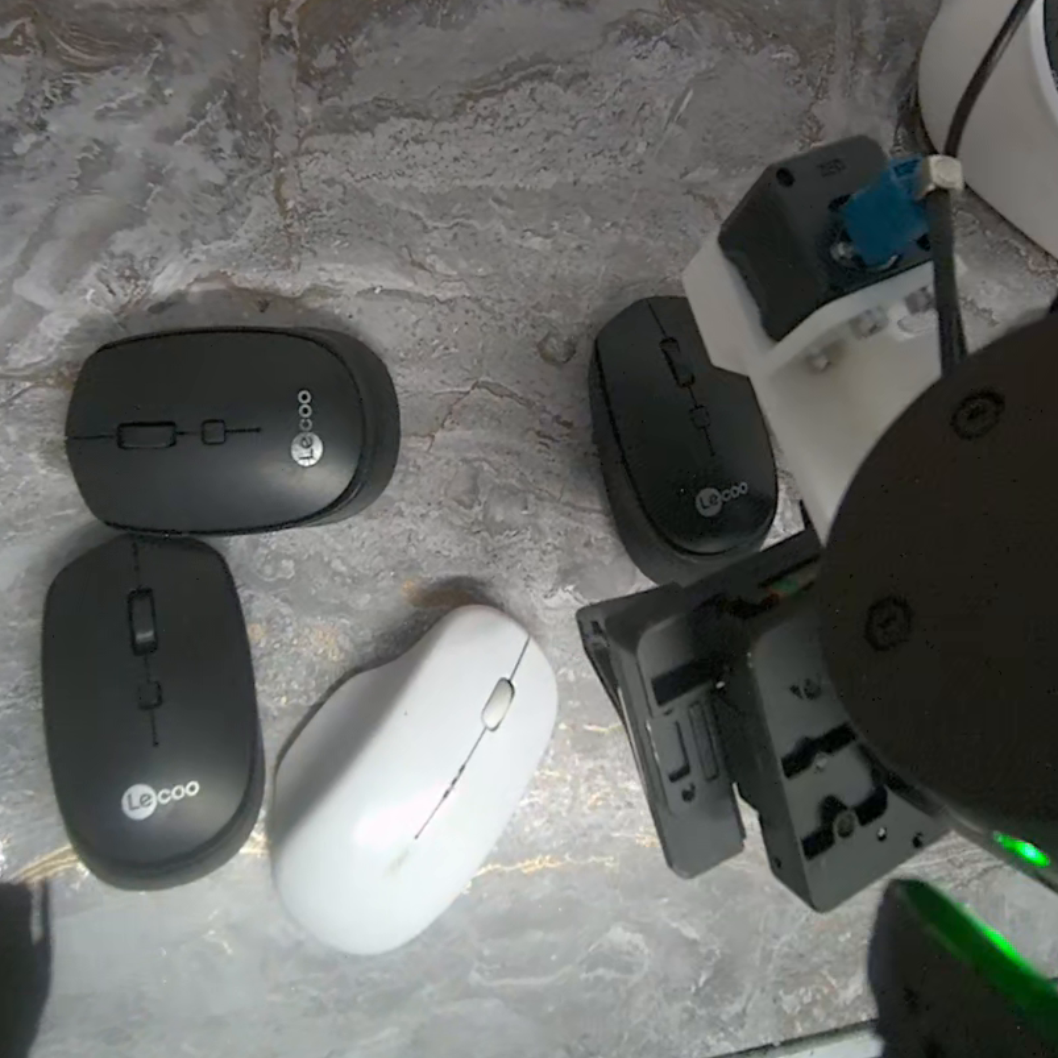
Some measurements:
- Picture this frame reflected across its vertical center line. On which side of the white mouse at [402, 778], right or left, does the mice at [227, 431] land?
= right
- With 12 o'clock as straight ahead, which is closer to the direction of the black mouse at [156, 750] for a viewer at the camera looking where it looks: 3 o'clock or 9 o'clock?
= 9 o'clock
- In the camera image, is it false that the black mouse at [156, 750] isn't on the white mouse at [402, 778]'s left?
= yes
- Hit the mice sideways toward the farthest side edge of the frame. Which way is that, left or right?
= right
